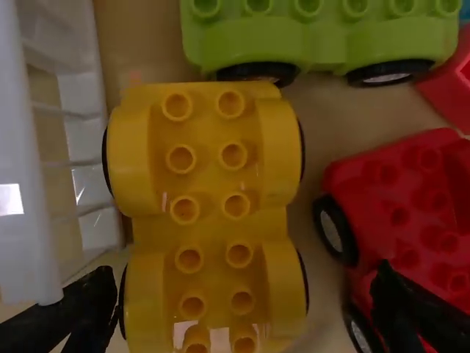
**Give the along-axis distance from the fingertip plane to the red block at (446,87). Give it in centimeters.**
4.3 centimeters from the fingertips.

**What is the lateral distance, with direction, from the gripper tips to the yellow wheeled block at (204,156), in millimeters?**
Close to 11 millimeters left.

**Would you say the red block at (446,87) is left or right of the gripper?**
Confirmed: right.

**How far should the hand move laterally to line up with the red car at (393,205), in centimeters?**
5.2 centimeters right or so.

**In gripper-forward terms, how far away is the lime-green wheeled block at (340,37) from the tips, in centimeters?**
4.0 centimeters in the pointing direction.

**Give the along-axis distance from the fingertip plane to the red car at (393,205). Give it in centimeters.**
The red car at (393,205): 1.3 centimeters.

